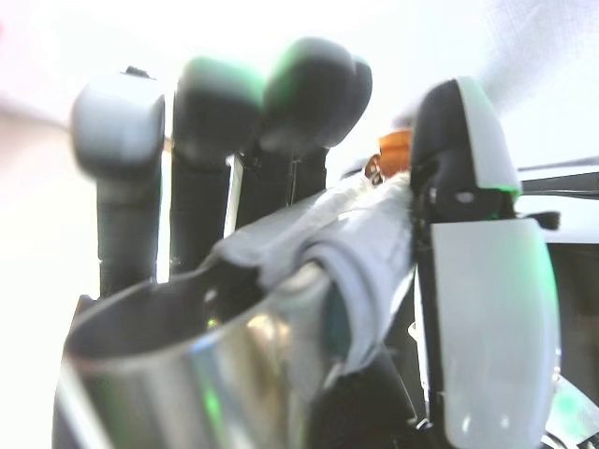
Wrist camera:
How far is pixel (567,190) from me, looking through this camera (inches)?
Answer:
8.7 in
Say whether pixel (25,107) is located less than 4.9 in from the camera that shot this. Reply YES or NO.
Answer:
NO
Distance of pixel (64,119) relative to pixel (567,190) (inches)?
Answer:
17.4 in
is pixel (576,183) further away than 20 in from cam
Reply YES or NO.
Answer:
NO
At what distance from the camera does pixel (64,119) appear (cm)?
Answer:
27.0 cm
